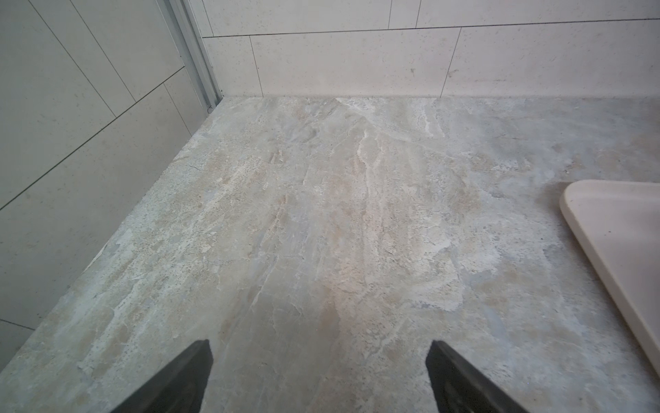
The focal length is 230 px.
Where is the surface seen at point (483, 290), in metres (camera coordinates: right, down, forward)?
(0.122, 0.049, 0.170)

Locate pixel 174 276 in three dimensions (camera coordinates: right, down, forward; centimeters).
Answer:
(-12.2, 4.4, 19.6)

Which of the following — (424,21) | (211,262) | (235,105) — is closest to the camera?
(211,262)

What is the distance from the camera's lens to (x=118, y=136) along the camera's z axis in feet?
0.949

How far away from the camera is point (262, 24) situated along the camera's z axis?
1.147 feet

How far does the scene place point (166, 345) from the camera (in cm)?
16.3

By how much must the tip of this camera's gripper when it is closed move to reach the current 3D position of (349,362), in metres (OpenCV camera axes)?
(0.021, 0.035, 0.055)

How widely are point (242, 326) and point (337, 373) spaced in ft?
0.239

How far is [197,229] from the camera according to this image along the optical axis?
226 mm

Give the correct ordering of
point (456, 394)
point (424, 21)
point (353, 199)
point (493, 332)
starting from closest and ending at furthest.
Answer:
1. point (456, 394)
2. point (493, 332)
3. point (353, 199)
4. point (424, 21)

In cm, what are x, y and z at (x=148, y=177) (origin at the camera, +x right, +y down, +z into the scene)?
(-24.4, -5.8, 33.1)

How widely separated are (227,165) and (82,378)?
21.3 centimetres

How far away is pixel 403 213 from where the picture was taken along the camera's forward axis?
8.64 inches

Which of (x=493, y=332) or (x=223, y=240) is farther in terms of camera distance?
(x=223, y=240)

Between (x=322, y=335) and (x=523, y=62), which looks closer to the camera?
(x=322, y=335)

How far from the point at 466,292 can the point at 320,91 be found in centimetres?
36.6

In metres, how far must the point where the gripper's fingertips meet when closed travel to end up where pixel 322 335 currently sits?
0.070

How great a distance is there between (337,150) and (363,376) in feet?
0.726

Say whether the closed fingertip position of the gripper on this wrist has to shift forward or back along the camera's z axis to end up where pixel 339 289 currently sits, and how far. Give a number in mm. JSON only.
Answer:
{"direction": "forward", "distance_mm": 85}

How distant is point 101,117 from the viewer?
26.9 cm

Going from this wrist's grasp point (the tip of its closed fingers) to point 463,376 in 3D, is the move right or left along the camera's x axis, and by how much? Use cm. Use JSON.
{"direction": "right", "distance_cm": 4.8}

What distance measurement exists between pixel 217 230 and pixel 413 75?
0.364 m

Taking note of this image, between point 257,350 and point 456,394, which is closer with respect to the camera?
point 456,394

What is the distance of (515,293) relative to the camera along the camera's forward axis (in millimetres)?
167

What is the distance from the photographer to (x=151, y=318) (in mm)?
176

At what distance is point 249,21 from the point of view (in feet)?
1.142

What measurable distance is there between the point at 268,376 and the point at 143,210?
211 millimetres
